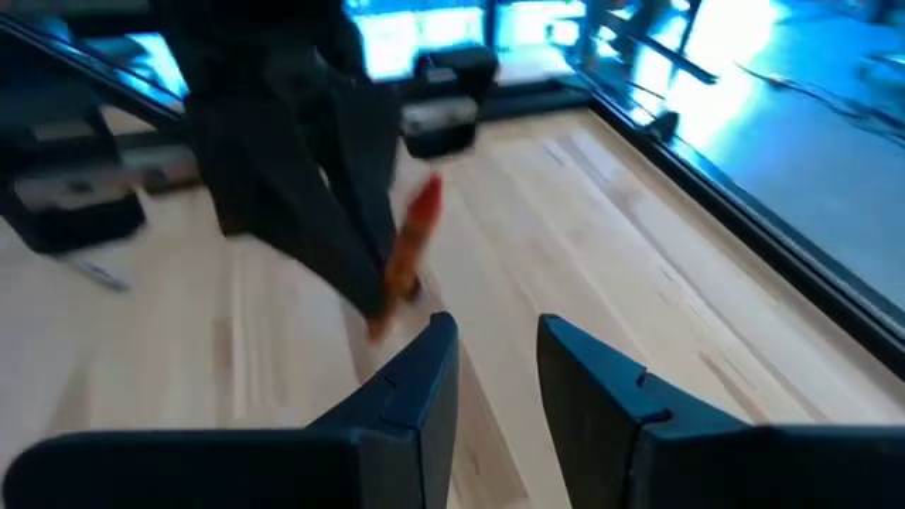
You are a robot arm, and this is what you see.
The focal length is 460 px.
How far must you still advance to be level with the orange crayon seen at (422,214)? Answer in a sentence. The orange crayon seen at (422,214) lies ahead of the gripper tips, along the gripper axis, by 0.019 m.
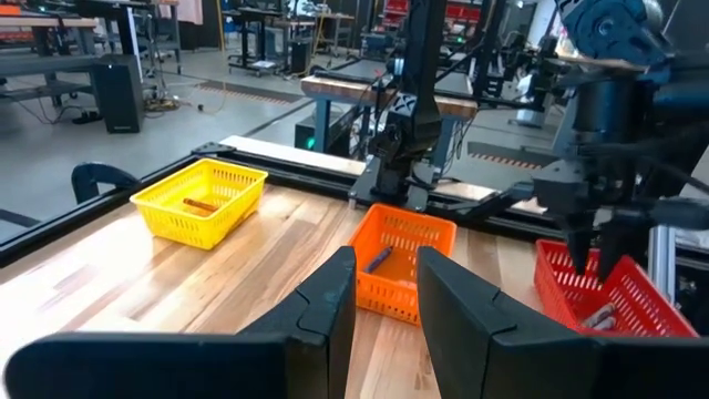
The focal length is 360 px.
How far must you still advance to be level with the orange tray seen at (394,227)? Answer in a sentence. The orange tray seen at (394,227) lies ahead of the gripper tips, along the gripper axis, by 0.350 m.
